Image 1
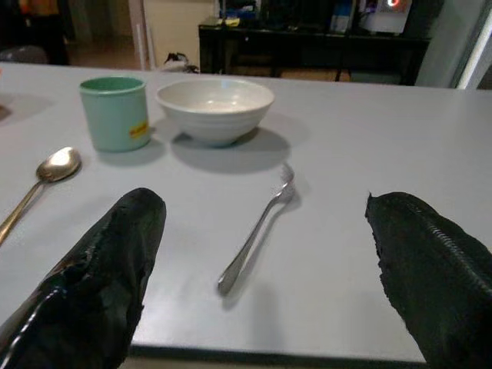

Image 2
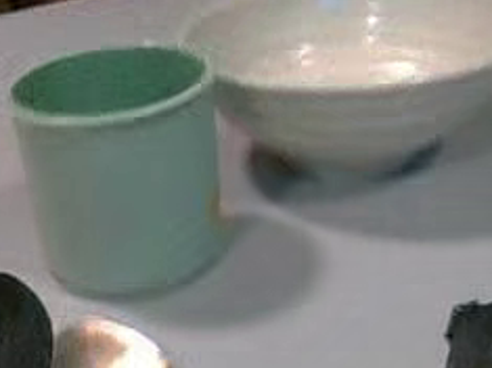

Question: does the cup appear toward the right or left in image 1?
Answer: left

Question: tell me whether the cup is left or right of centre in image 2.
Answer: left

